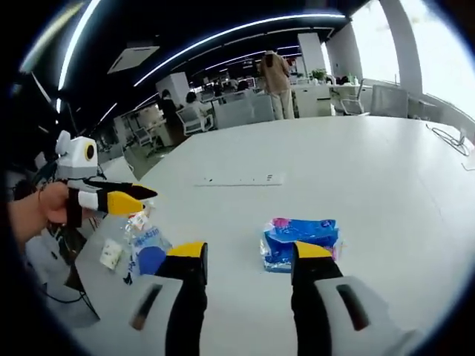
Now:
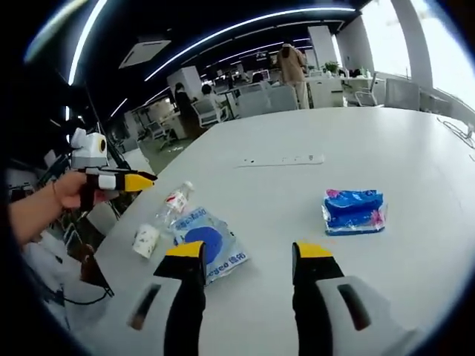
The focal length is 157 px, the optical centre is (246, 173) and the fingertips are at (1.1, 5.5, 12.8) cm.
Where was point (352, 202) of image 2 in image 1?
[299, 236]
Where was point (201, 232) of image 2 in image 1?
[151, 251]
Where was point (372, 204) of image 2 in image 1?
[325, 240]
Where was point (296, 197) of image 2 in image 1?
[243, 224]
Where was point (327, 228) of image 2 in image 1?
[265, 264]
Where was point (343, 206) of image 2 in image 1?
[285, 241]
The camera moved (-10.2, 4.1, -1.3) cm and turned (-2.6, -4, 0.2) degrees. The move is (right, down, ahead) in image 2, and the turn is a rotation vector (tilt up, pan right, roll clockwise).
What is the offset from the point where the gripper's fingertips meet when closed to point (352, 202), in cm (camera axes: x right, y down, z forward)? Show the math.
In image 1: (299, 236)
Lens distortion: too large to triangulate
Estimated depth: about 25.1 cm
Right of the camera: about 20.9 cm
Down from the camera: about 5.7 cm
Offset = (right, down, depth) - fingertips = (20.9, 5.7, 25.1) - (1.1, 5.5, 12.8) = (19.8, 0.2, 12.3) cm
Between the fingers? no
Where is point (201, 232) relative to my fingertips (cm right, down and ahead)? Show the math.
In image 1: (151, 251)
Lens distortion: too large to triangulate
Estimated depth: about 31.9 cm
Right of the camera: about -9.9 cm
Down from the camera: about 13.2 cm
Offset = (right, down, depth) - fingertips = (-9.9, 13.2, 31.9) - (1.1, 5.5, 12.8) = (-11.0, 7.7, 19.1) cm
Between the fingers? no
